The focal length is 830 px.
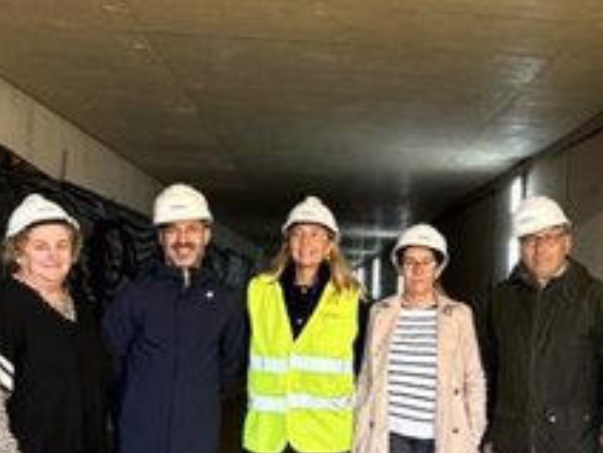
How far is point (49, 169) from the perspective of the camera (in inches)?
233

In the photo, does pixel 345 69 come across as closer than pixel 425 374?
No

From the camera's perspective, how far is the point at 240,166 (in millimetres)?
8237

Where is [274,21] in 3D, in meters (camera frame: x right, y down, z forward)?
(-0.10, -0.90, 3.82)

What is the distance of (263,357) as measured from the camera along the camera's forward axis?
2.75m

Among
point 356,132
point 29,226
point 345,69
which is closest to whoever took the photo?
point 29,226

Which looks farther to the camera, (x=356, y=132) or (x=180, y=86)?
(x=356, y=132)

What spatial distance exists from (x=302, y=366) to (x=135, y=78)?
110 inches

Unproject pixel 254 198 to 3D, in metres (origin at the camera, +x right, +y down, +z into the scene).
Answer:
(-0.54, -0.33, 10.63)

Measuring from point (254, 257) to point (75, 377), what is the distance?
1622 cm

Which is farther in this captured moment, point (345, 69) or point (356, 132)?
point (356, 132)

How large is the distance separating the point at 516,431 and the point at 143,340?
1.23m

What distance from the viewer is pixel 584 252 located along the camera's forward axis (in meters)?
5.43

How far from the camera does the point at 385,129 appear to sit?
6112 mm

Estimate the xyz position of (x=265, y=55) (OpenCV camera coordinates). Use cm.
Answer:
(-16, -85, 438)

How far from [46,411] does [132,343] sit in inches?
14.3

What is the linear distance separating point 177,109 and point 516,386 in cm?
377

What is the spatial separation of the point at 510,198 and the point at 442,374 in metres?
5.21

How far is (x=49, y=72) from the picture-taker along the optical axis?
4975mm

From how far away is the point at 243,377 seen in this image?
2878mm

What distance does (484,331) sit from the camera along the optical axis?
9.53 ft

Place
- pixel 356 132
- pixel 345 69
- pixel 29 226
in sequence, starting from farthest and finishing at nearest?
pixel 356 132 > pixel 345 69 > pixel 29 226

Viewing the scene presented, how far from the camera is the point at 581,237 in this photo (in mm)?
5515
